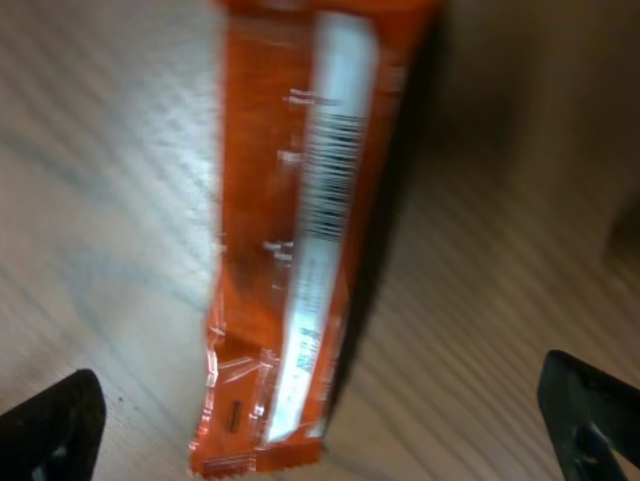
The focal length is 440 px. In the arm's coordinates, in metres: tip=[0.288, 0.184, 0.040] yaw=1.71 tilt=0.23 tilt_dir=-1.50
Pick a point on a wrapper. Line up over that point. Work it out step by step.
Wrapper: at (319, 54)
Spot straight below the gripper: (340, 308)
Error right in the picture ≈ -0.005 m
Error up in the picture ≈ 0.069 m
Picture right, in the arm's axes = (cos(yaw), sin(yaw)) = (cos(1.71), sin(1.71)) = (-0.139, 0.990)
Picture up, in the arm's axes = (-sin(yaw), cos(yaw)) = (-0.990, -0.139)
Move = error right * picture right + error up * picture up = -0.005 * (-0.139, 0.990) + 0.069 * (-0.990, -0.139) = (-0.068, -0.015) m
Target = tip + move = (0.288, 0.184) + (-0.068, -0.015) = (0.220, 0.169) m
Length of the move = sqrt((-0.068)^2 + (-0.015)^2) = 0.070 m
Already lined up (within 0.02 m)? 0.070 >= 0.02, so no
